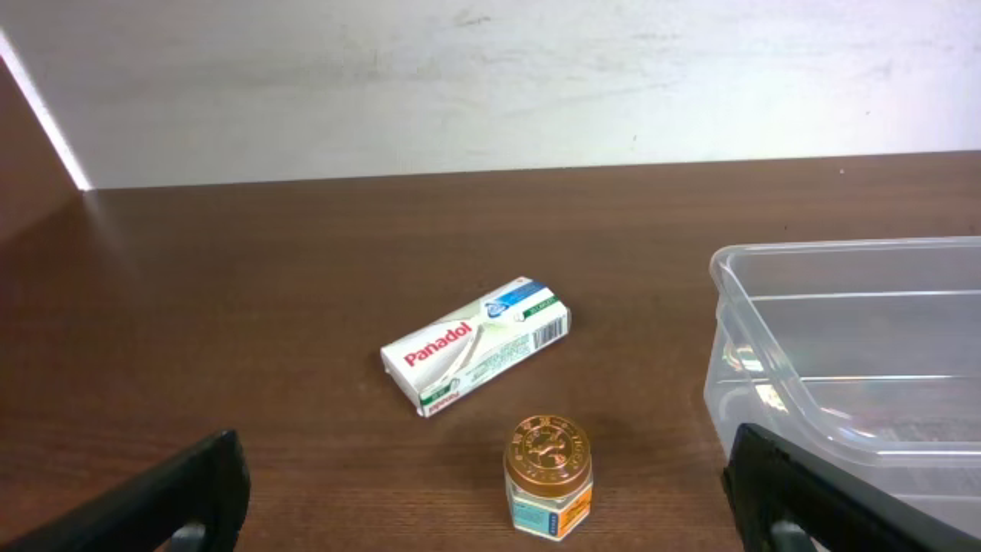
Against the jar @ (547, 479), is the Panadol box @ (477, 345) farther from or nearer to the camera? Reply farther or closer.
farther
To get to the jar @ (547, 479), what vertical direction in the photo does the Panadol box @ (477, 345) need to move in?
down
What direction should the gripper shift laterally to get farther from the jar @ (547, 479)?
left
